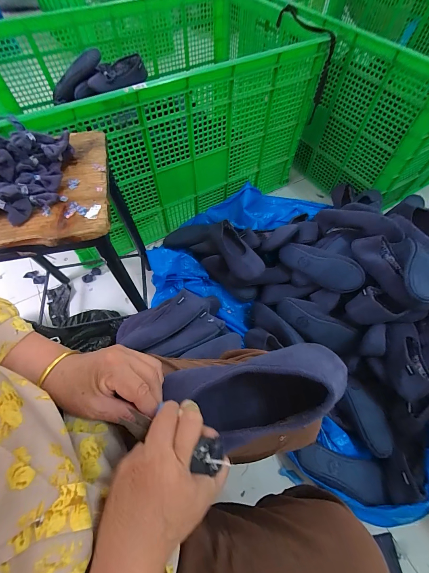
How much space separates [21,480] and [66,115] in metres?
0.701

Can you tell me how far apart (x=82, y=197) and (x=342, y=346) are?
2.420 ft

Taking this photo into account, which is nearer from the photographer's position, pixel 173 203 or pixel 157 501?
pixel 157 501

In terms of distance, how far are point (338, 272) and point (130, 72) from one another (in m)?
1.083

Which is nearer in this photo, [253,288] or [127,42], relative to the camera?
[253,288]

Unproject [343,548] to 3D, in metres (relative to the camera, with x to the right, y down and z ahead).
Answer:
(0.131, 0.264, 0.252)

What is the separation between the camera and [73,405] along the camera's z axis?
0.252 m

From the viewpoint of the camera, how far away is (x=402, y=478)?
23.26 inches

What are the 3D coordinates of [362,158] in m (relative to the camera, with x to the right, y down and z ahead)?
(0.581, -0.500, 0.980)

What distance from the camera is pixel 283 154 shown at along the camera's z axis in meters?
1.070

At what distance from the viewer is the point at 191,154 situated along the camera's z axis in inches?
33.31

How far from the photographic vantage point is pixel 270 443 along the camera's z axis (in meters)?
0.317

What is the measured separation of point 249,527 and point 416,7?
204.5 centimetres

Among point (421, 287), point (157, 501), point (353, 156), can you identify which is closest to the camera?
point (157, 501)

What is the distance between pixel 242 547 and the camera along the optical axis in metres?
0.265

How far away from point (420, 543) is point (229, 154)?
4.041 ft

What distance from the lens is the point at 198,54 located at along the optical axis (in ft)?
4.275

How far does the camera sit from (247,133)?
2.936 ft

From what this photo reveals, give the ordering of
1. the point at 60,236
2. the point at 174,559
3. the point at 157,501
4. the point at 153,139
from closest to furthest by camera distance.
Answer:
the point at 157,501
the point at 174,559
the point at 60,236
the point at 153,139

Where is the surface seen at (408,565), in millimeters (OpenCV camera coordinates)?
(459, 659, 592)

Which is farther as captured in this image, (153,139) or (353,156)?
(353,156)

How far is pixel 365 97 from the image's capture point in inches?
34.45

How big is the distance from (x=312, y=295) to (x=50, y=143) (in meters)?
0.751
